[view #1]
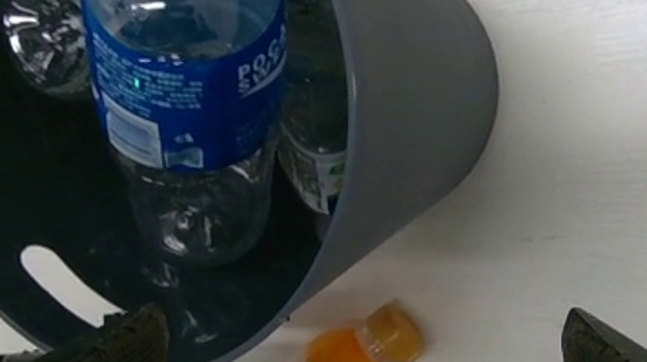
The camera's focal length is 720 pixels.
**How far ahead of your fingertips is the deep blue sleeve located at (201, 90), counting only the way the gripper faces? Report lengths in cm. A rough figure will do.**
9 centimeters.

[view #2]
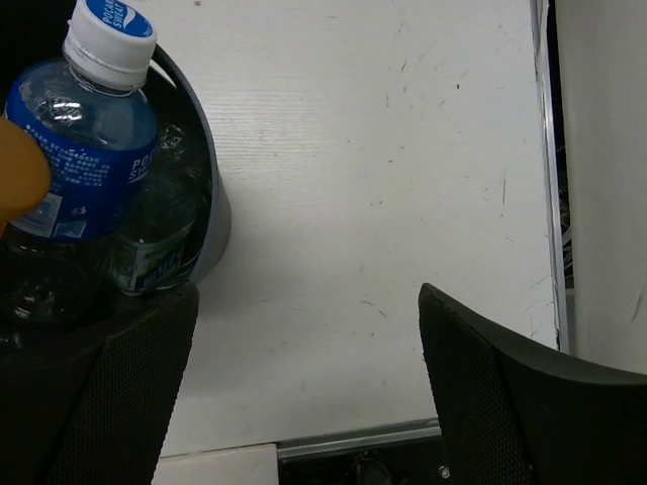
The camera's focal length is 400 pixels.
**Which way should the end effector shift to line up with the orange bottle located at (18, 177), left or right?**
Left.

